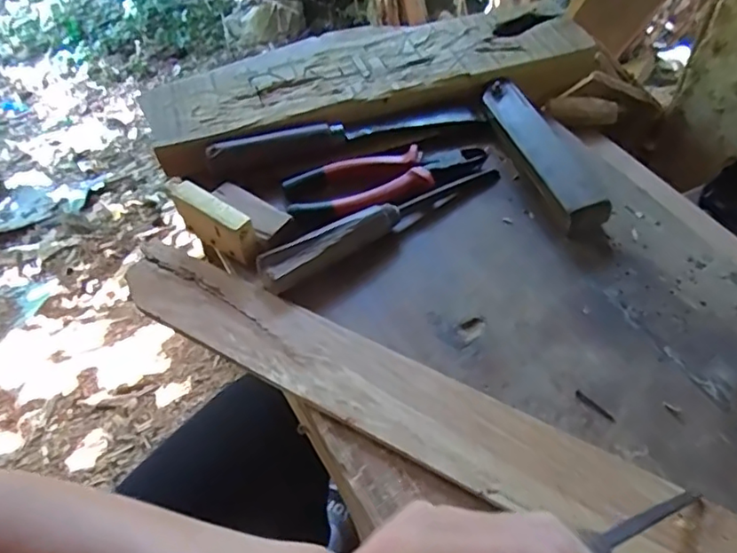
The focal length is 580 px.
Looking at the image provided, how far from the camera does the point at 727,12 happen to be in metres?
0.637

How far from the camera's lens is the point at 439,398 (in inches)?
15.53

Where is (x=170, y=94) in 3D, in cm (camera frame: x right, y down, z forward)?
(-19.6, -18.1, 57.6)

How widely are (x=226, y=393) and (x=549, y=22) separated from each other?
52.7 cm

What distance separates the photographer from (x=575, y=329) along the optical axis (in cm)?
43.1

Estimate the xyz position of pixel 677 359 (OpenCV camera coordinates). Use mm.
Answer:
(220, 59, 414)

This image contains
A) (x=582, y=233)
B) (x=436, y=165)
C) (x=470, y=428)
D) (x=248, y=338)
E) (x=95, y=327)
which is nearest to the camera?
(x=470, y=428)

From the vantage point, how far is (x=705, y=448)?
374 millimetres

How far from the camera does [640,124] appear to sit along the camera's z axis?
81.1 centimetres

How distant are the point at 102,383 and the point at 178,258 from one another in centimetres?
110.1

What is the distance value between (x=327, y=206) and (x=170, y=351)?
1.063 metres

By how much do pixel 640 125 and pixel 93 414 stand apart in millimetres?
1221

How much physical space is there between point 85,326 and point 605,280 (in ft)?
5.098

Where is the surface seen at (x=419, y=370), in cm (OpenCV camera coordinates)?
(3.6, 6.6, 40.9)

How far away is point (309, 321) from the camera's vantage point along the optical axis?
0.441m

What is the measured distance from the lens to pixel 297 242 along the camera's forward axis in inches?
18.40

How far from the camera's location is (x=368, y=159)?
1.781 ft

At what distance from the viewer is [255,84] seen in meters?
0.582

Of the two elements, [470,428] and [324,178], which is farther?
[324,178]

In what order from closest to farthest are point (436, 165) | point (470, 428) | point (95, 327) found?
point (470, 428)
point (436, 165)
point (95, 327)

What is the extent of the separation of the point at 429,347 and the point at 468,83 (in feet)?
0.961

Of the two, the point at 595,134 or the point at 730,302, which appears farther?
the point at 595,134

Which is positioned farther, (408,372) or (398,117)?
(398,117)
